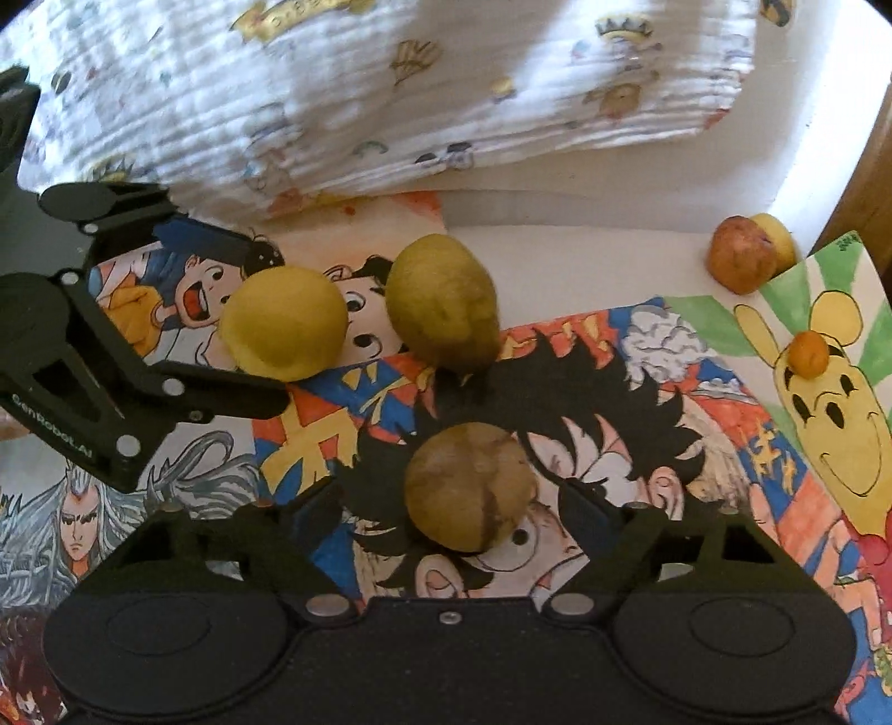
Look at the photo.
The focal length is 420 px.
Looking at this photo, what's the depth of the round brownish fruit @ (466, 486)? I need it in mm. 137 mm
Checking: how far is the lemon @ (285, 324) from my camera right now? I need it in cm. 16.6 cm
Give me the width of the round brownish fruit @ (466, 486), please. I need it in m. 0.045 m
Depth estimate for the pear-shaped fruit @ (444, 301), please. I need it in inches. 7.1 in
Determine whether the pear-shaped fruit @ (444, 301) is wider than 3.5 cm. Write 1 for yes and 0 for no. 1
